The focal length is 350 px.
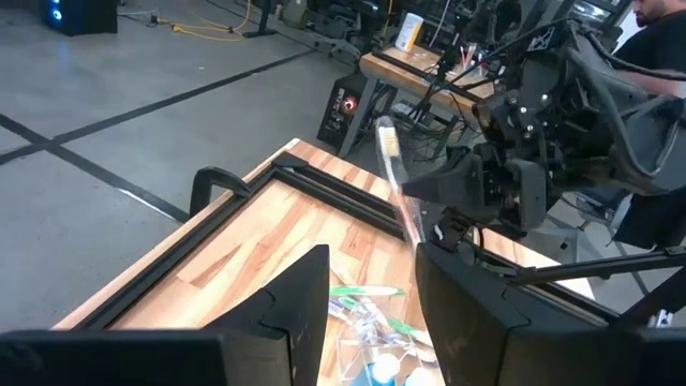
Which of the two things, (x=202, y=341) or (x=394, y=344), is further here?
(x=394, y=344)

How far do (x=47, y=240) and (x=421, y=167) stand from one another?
2.131 m

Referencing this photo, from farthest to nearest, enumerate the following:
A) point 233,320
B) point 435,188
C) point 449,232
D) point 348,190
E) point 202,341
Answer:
point 348,190 → point 449,232 → point 435,188 → point 233,320 → point 202,341

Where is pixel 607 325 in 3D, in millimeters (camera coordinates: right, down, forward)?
(498, 246, 653)

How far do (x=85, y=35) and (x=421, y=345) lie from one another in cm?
346.3

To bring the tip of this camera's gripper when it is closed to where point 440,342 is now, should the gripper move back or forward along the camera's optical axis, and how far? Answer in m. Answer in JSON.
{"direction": "back", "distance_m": 0.022}

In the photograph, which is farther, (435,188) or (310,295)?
(435,188)

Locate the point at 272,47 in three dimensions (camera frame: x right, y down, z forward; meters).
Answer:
(-0.824, -1.690, 3.937)

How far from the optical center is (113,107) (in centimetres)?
211.0

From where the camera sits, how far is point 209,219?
1.741ft

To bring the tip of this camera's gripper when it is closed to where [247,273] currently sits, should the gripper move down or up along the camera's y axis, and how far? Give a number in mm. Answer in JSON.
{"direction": "down", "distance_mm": 93}

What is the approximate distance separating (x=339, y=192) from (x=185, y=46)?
10.442ft

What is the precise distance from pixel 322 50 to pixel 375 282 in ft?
14.441

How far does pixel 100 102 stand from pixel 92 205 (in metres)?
0.949

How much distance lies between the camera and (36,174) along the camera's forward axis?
154.6 centimetres

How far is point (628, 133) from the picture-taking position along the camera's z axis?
0.267 m

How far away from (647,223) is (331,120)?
6.623ft

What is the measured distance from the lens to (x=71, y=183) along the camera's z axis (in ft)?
5.155

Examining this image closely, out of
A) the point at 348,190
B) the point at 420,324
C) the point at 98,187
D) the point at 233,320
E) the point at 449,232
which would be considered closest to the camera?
the point at 233,320

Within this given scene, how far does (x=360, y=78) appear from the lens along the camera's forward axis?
2.499 m

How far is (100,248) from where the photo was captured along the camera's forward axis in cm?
137.2

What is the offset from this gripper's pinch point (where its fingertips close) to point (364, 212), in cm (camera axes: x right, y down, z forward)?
(2.9, 1.3, 57.6)

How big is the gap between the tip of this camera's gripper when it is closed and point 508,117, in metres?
0.279

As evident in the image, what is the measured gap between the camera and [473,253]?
26.37 inches

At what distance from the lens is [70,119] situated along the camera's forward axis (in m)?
1.903

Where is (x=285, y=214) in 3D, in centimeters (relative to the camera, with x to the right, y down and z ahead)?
(-10.7, 3.4, 62.7)

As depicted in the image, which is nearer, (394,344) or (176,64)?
(394,344)
